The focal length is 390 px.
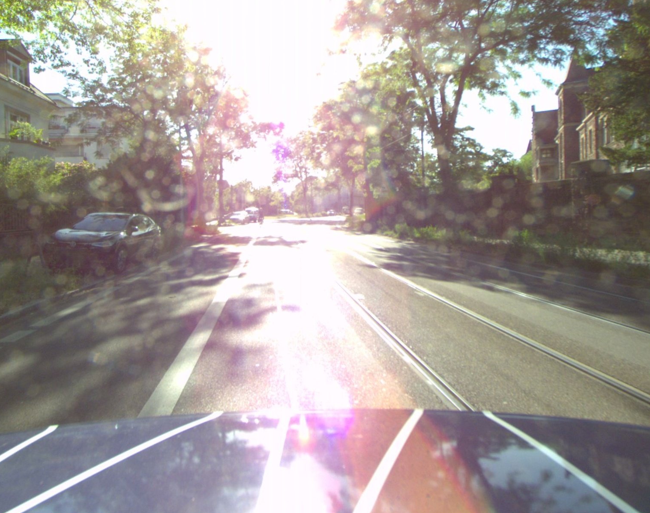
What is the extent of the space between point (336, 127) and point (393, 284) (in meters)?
23.7

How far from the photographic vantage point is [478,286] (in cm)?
891

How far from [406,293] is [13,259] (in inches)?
474

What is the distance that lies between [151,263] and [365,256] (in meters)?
7.20

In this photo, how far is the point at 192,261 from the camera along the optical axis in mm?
13042

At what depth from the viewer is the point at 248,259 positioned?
13369mm

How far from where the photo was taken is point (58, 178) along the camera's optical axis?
781 inches

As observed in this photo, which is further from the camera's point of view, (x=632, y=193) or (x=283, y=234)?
(x=283, y=234)

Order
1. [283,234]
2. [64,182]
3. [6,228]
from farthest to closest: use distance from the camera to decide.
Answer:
1. [283,234]
2. [64,182]
3. [6,228]

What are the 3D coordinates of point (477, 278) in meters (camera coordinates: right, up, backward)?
(3.56, -0.46, -9.83)

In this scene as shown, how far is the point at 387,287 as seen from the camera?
8.54 meters

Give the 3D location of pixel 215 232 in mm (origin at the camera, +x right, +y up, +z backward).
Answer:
(-8135, 1794, -27779)

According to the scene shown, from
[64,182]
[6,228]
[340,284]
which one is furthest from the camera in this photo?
[64,182]

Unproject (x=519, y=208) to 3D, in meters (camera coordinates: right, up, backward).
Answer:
(7.97, 2.08, -17.09)

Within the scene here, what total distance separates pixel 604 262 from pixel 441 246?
7315 mm

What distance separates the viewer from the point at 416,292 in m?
8.08

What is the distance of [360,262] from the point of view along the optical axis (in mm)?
12372

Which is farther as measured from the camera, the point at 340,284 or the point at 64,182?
the point at 64,182

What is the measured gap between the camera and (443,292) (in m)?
8.19

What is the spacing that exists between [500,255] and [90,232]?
1177cm

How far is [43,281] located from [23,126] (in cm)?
1543

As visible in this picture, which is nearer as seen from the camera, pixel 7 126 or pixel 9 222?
pixel 9 222

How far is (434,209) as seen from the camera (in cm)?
2533
